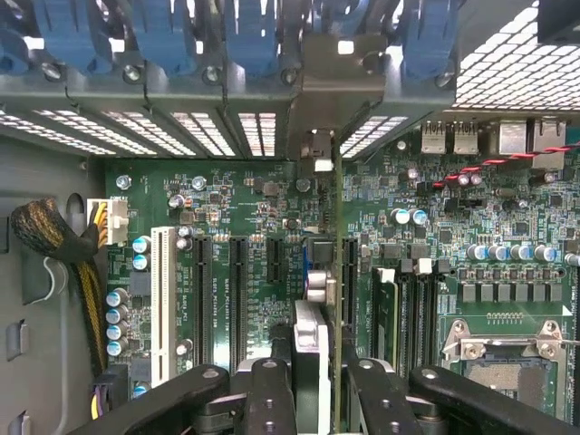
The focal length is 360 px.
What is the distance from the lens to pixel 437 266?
0.191m

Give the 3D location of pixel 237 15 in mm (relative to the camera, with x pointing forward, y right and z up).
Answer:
(78, -11, 45)

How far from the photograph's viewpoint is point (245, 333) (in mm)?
203

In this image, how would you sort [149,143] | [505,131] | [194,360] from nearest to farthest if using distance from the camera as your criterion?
[149,143] < [505,131] < [194,360]

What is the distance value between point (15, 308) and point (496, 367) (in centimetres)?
24.6

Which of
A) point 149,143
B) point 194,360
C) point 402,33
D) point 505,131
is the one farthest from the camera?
point 194,360

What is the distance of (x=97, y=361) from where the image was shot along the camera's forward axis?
196 mm

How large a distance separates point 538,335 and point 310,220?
6.02 inches

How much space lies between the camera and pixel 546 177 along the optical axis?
19.7 cm

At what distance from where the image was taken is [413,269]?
0.635 feet

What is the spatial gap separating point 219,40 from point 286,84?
0.79 inches

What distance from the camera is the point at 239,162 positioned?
20.2cm

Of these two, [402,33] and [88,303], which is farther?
[88,303]

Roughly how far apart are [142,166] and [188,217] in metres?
0.039

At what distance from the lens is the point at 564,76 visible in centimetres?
13.0

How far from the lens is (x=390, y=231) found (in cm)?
20.5

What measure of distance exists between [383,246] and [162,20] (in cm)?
16.1

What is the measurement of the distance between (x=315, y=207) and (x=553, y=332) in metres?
0.160

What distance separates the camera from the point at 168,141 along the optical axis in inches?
6.03

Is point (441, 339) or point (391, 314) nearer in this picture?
point (391, 314)

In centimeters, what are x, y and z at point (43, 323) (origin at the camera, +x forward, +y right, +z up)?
(15.8, -11.0, -4.6)

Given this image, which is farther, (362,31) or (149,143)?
(149,143)

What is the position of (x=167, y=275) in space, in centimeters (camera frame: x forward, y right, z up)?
(19.0, -6.5, -2.8)
